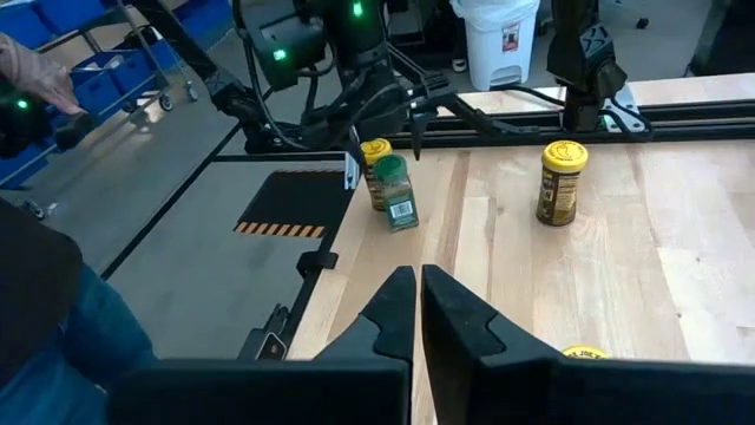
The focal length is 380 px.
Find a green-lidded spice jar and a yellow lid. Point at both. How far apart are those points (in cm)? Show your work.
Green-lidded spice jar: pixel (392, 172), depth ≈ 49.2 cm
Yellow lid: pixel (564, 154), depth ≈ 44.3 cm
Offset in the image plane ≈ 20.0 cm
Depth offset = 49.2 − 44.3 = 4.9 cm
Distance = √(offset in the image plane² + depth offset²) = √(20.0² + 4.9²) = 20.6 cm
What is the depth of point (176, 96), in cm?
330.6
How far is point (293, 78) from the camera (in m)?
0.37
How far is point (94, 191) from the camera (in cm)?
252.6
